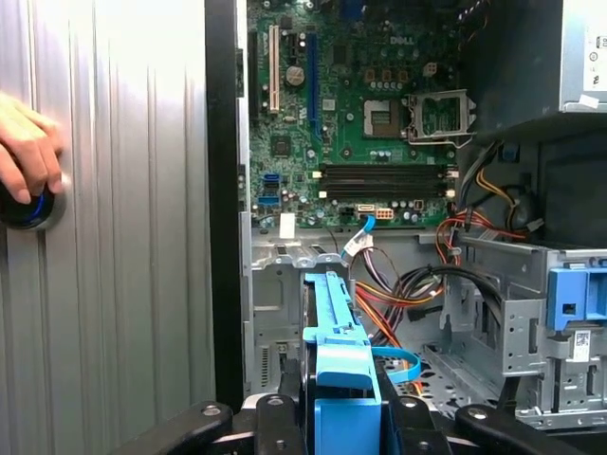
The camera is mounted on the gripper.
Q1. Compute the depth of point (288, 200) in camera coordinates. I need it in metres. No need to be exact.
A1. 0.41 m

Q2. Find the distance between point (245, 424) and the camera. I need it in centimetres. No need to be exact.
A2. 10 cm

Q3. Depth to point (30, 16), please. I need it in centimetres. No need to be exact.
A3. 39 cm

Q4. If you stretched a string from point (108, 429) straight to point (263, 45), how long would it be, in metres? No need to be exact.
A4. 0.46 m

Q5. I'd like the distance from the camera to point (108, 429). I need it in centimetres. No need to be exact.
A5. 43 cm

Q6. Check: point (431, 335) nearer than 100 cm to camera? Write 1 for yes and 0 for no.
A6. 1

